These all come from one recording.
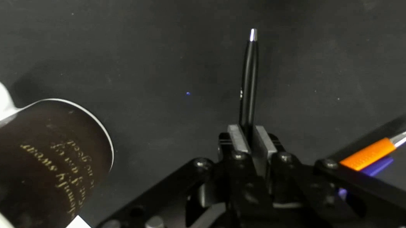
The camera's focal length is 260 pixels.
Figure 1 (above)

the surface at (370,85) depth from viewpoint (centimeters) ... 16.7
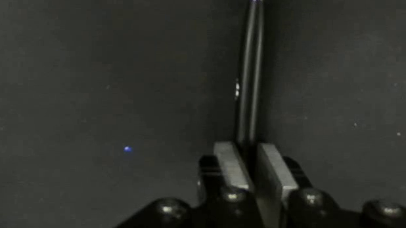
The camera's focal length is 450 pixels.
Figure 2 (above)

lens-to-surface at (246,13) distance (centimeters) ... 15.2
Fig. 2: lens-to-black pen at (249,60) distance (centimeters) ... 15.5
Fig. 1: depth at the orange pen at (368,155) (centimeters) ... 17.8
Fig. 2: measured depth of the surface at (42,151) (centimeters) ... 17.6
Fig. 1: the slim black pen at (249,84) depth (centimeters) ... 16.0
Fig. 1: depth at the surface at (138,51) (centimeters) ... 17.9
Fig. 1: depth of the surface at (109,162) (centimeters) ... 21.4
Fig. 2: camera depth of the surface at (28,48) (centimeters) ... 16.2
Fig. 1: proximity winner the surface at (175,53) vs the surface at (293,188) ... surface at (293,188)
